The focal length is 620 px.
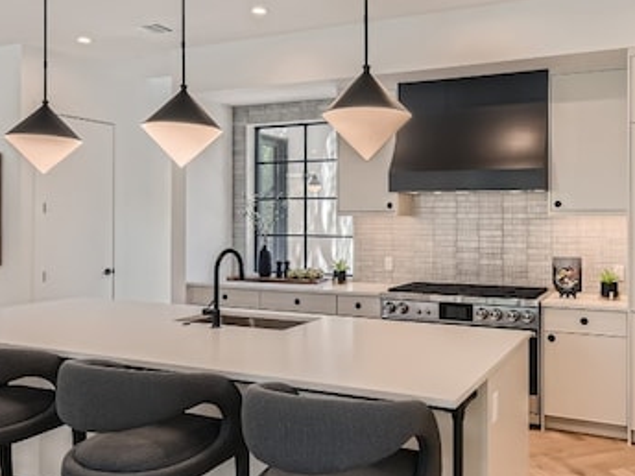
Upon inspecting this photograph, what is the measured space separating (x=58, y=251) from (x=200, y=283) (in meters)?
1.26

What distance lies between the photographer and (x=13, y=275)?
561 cm

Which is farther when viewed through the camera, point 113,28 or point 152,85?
point 152,85

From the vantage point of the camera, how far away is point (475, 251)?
4801 millimetres

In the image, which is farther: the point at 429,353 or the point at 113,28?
the point at 113,28

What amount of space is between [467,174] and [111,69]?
12.4 ft

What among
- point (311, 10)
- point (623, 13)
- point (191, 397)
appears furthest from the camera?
point (311, 10)

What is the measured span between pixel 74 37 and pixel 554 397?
4586 mm

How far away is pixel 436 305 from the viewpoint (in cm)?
421

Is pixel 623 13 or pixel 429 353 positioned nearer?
pixel 429 353

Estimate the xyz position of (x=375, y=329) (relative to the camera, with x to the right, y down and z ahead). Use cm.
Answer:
(28, 43, 292)

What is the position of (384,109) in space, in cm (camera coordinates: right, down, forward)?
(28, -53, 253)

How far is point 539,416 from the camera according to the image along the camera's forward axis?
3998mm

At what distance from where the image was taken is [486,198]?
475 cm

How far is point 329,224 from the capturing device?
19.5ft

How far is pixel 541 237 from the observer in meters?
4.53

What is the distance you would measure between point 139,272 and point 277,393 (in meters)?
4.98

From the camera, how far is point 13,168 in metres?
5.53

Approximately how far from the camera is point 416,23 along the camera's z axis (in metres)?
4.34

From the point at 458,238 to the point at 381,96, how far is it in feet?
8.38

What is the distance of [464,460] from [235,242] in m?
4.34

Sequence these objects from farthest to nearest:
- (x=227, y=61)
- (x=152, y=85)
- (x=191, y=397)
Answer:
(x=152, y=85) → (x=227, y=61) → (x=191, y=397)

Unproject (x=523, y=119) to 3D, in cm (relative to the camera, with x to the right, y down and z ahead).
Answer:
(144, -83, 417)
